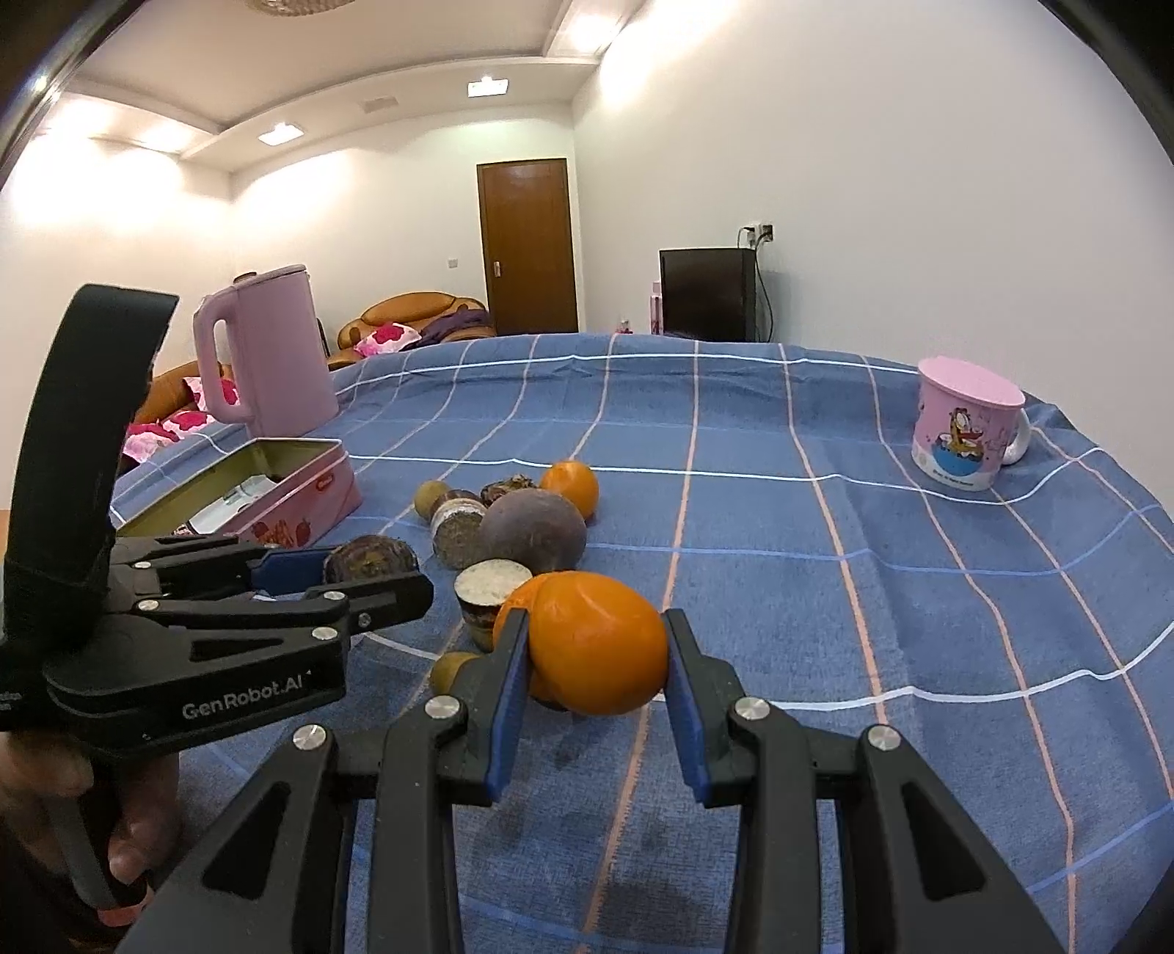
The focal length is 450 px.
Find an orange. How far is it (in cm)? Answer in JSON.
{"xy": [569, 478], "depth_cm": 25.6}
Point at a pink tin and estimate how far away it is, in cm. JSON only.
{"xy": [972, 428], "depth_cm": 24.4}
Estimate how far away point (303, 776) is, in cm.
5.0
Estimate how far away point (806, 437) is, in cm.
35.8
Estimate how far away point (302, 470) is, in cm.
24.9
